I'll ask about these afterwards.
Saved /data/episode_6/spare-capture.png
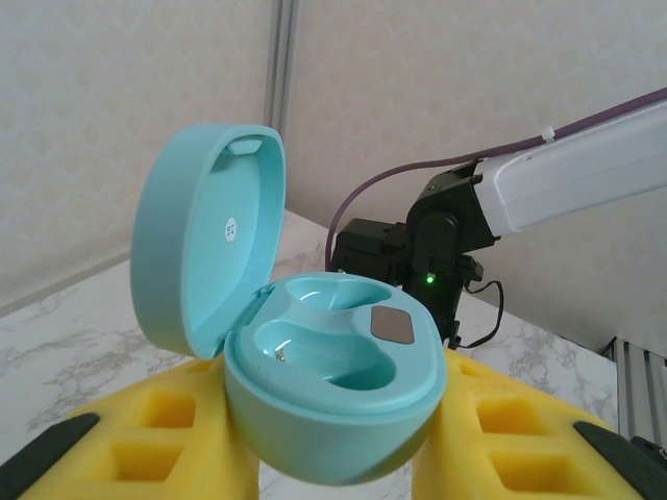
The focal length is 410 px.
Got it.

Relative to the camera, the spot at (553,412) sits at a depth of 6 cm.
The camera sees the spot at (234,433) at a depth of 7 cm.
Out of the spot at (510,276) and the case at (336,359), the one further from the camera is the spot at (510,276).
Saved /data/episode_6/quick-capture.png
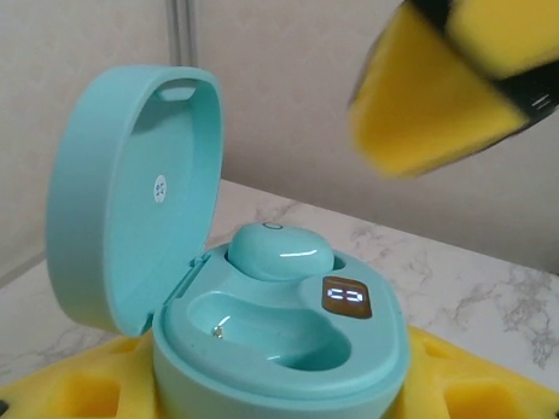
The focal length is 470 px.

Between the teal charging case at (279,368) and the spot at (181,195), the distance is 5 cm.
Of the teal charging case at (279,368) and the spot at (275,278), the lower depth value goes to the teal charging case at (279,368).
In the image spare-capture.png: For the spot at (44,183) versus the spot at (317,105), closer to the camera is the spot at (44,183).
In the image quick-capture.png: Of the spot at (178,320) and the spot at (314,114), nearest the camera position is the spot at (178,320).
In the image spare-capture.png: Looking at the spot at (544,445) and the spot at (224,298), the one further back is the spot at (224,298).
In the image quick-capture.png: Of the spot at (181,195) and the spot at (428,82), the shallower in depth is the spot at (181,195).
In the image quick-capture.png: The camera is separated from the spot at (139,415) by 6 cm.
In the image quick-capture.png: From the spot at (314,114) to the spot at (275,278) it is 70 cm.
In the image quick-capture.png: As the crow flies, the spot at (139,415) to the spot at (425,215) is 74 cm.
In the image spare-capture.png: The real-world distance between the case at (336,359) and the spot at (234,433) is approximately 2 cm.
